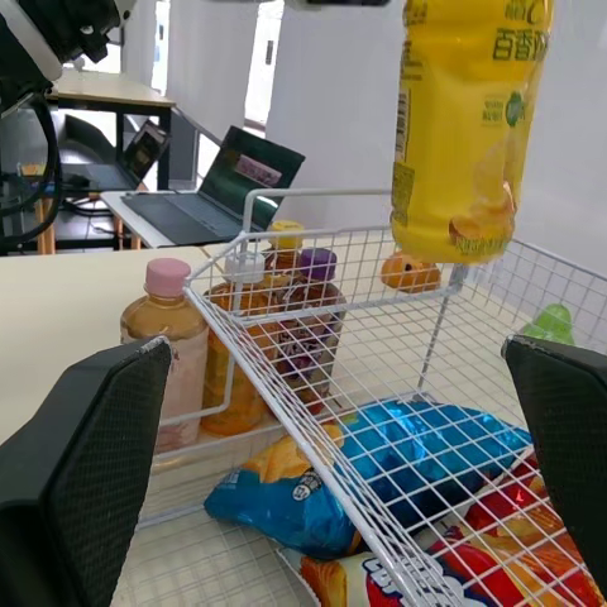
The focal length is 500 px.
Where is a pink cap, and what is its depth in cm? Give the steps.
Position in the image: (167, 272)
Endpoints: (168, 258), (168, 296)
Size in the image = 296 - 258 = 38 px
Real size ≈ 2.7 cm
Depth = focal length * real size / size in the image = 500 * 2.7 / 38 = 35.5 cm
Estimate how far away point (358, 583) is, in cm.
24.5
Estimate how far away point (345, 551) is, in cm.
26.0
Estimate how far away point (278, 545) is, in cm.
33.0
